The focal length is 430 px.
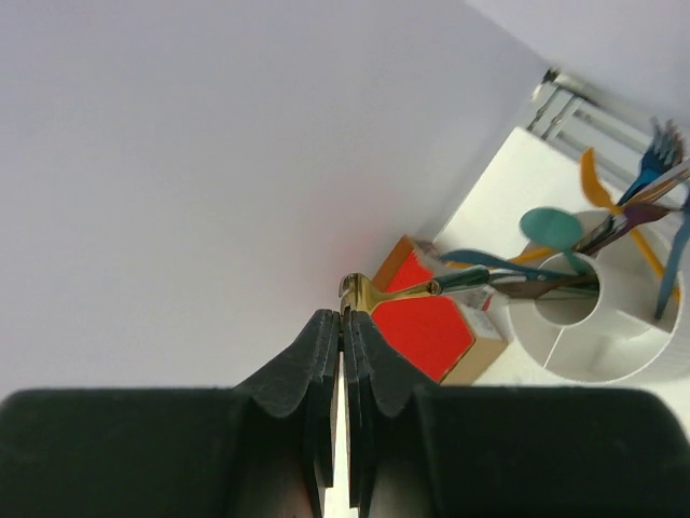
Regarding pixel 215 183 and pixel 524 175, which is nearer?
pixel 215 183

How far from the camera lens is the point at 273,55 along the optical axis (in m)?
0.43

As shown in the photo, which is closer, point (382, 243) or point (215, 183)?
point (215, 183)

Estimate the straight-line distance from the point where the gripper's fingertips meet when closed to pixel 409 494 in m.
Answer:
0.11

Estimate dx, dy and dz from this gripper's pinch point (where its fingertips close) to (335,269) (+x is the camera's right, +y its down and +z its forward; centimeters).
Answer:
(-0.8, -0.1, 50.7)

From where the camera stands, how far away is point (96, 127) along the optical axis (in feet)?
1.37

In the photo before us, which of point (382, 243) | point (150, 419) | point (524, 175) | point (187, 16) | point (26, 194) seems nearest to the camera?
point (150, 419)

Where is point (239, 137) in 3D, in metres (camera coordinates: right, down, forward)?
(-0.115, -0.134, 0.475)

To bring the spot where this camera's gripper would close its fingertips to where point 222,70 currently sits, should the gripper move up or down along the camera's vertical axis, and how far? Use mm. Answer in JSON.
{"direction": "up", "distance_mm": 207}

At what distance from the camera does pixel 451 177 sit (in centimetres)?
61.7

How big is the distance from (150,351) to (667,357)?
2.064 ft

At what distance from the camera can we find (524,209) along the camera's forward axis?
0.53 m

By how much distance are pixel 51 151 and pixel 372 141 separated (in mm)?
350

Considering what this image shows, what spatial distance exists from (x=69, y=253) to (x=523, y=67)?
23.76 inches

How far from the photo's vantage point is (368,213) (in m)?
0.61

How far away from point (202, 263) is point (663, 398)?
524mm

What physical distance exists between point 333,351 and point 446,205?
569 millimetres

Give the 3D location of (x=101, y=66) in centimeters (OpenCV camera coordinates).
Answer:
(-22.2, -17.6, 38.7)

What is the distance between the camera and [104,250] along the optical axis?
1.663 feet

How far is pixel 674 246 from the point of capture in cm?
30.9

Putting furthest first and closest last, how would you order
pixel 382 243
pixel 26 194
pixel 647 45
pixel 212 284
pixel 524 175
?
pixel 382 243 > pixel 212 284 > pixel 524 175 > pixel 26 194 > pixel 647 45

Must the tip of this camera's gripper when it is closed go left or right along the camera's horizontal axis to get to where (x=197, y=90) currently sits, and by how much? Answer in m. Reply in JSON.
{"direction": "left", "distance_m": 0.144}

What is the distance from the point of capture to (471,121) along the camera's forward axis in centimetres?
56.6

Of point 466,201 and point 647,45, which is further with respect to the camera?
point 466,201

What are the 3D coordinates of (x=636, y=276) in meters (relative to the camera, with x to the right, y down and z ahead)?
(0.235, 0.015, 0.336)

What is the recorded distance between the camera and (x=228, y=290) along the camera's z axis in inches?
24.08

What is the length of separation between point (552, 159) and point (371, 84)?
0.780 ft
